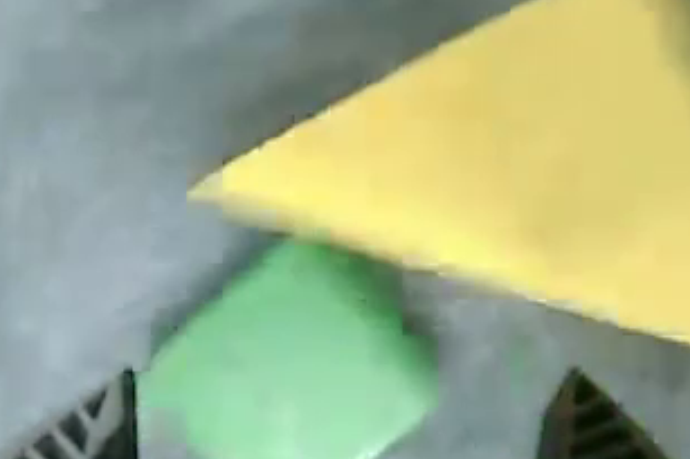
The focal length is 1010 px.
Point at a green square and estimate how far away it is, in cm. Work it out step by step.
Pixel: (295, 376)
Endpoints: (201, 458), (399, 289)
Apparent size = sqrt((399 - 201)**2 + (458 - 289)**2) = 260 px
Physical size ~ 4.1 cm
Depth = focal length * physical size / apparent size = 1010 * 4.1 / 260 = 15.9 cm
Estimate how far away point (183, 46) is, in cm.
15.4
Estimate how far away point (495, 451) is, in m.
0.161
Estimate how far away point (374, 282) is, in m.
0.157
